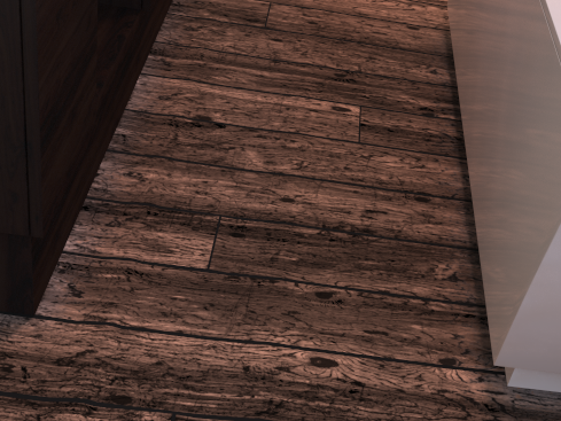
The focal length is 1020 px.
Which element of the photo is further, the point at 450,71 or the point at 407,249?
the point at 450,71

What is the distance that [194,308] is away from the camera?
2005 mm

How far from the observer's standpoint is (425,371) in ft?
6.32

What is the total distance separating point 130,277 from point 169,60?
38.8 inches

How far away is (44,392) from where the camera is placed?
1.78 meters

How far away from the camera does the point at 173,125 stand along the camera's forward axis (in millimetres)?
2582

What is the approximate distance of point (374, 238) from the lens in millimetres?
2274

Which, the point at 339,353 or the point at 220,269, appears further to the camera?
the point at 220,269

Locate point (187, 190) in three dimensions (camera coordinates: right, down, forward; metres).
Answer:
(-0.21, -0.04, 2.34)

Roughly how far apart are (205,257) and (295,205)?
297 mm

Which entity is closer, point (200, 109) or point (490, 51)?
point (490, 51)

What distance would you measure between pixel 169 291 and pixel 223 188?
40cm

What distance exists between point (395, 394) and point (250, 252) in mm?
483

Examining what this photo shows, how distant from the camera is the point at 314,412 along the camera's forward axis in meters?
1.81

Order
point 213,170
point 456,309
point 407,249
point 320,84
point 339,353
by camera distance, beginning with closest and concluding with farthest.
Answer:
point 339,353 < point 456,309 < point 407,249 < point 213,170 < point 320,84

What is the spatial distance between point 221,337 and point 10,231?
1.42 feet

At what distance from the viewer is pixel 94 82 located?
2.04m

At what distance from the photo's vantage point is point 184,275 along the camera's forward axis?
2.08 m

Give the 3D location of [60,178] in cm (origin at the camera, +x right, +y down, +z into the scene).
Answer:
(-39, -6, 185)

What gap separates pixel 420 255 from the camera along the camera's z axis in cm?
224

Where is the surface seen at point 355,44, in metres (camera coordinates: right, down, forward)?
(0.23, -0.51, 3.13)

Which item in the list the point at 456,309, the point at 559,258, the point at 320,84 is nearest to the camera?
the point at 559,258

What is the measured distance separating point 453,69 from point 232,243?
119 centimetres
